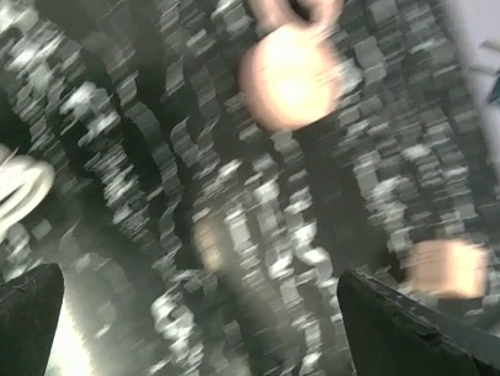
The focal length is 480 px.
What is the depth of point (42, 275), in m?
0.132
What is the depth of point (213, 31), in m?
0.479
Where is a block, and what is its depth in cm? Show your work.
Pixel: (447, 266)
Edges: (446, 297), (449, 239)
Size in the image = sqrt((449 - 446)^2 + (297 - 239)^2) = 58 px
True size: about 6.5 cm
Distance = focal length * true size / size in the image = 480 * 6.5 / 58 = 53.8 cm
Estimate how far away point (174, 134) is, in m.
0.444
